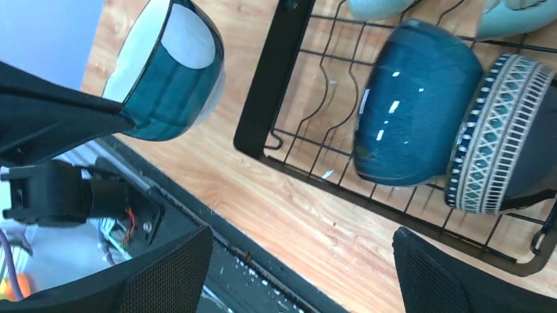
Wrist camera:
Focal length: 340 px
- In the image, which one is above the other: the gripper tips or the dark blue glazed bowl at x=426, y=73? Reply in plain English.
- The dark blue glazed bowl at x=426, y=73 appears above the gripper tips in the image.
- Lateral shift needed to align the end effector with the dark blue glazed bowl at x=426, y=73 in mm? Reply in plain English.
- Just about 72 mm to the right.
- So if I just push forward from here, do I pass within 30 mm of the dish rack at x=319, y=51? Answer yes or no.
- no
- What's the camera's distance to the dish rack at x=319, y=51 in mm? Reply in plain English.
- Depth: 385 mm.
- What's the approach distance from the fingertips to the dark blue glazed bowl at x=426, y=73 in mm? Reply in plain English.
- Roughly 101 mm ahead of the tips.
